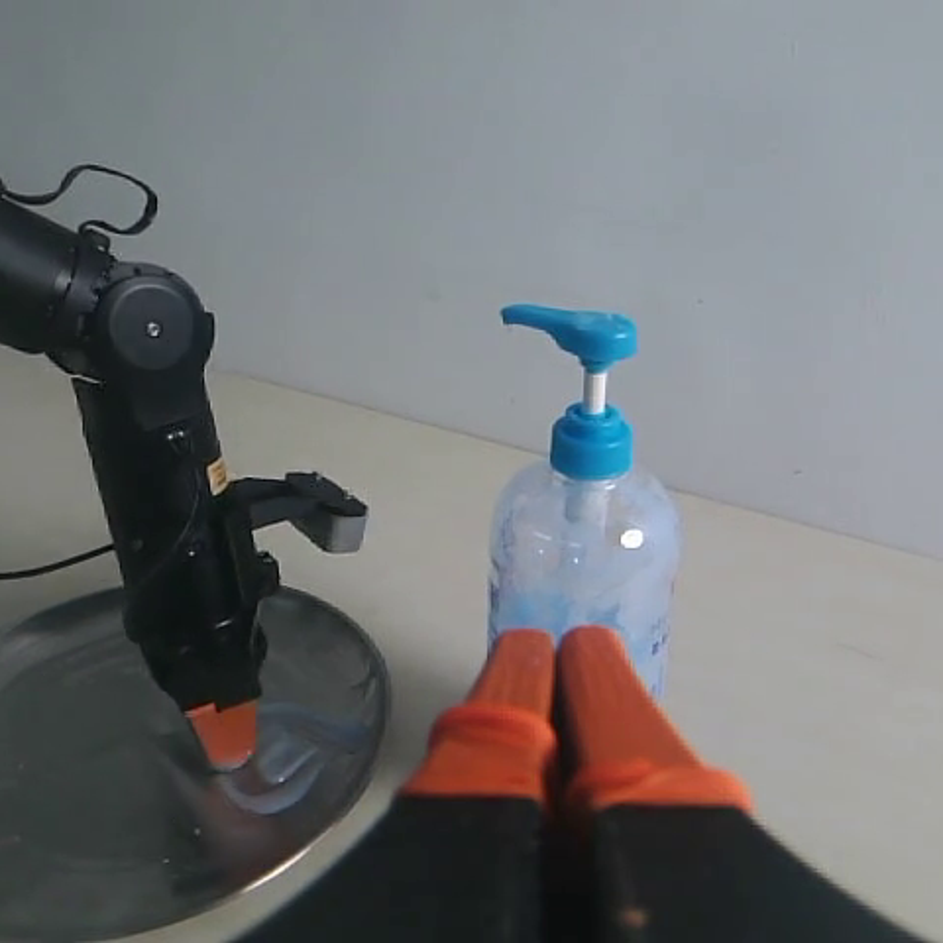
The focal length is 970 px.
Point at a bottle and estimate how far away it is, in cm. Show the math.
Location: (582, 570)
Edge pixels: (502, 496), (675, 504)
Size in the image = sqrt((675 - 502)^2 + (504 - 496)^2) = 173 px
Real size: about 7.8 cm
Distance = focal length * real size / size in the image = 970 * 7.8 / 173 = 43.7 cm
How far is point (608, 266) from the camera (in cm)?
74.8
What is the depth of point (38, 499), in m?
0.750
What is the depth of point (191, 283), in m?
0.952
